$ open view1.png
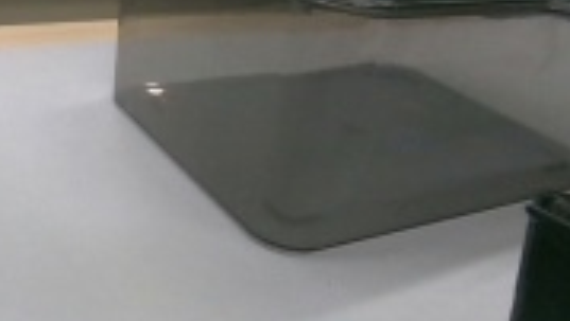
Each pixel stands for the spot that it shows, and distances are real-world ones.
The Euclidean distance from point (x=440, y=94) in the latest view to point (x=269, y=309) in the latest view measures 10.1 centimeters.
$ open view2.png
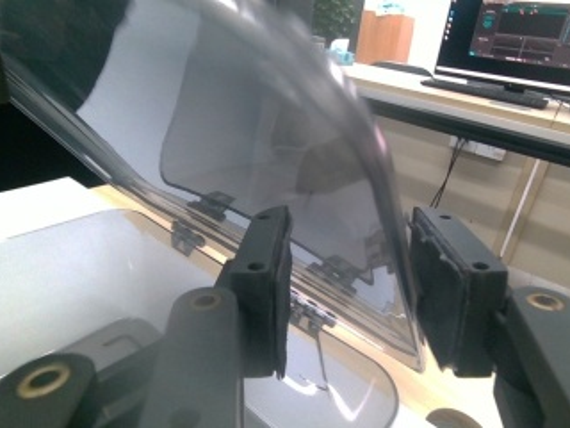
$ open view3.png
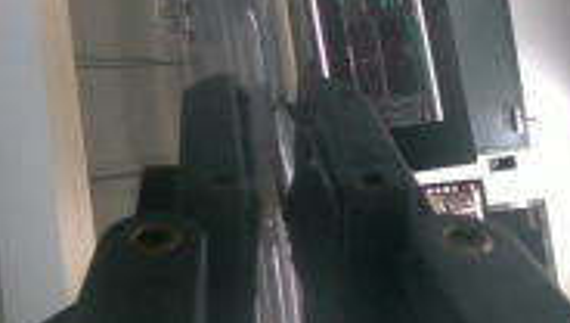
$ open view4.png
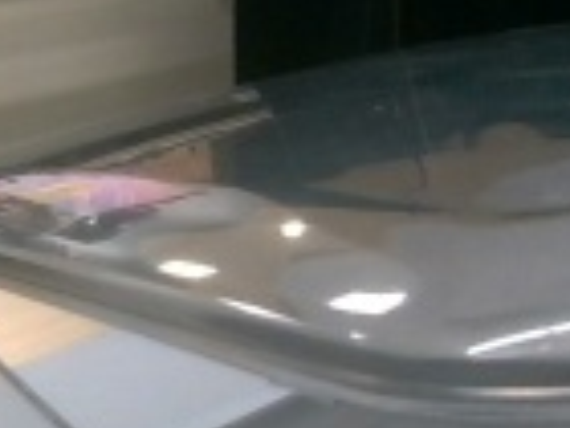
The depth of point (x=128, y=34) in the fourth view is 165.3 centimeters.
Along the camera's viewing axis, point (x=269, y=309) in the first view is 24.3 centimeters out.
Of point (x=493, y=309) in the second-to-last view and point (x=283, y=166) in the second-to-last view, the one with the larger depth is point (x=283, y=166) in the second-to-last view.
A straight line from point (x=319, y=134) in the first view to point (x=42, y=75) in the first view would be 19.7 centimeters long.
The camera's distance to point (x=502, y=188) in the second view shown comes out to 118.1 centimeters.
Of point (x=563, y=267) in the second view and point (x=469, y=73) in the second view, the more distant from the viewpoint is point (x=469, y=73) in the second view.
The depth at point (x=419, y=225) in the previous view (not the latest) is 7.8 centimeters.
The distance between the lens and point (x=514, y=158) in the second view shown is 113.3 centimeters.
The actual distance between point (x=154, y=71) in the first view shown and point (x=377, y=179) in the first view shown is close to 11.6 centimeters.
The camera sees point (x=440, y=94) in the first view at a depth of 27.0 centimeters.
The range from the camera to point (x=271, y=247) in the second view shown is 8.3 centimeters.
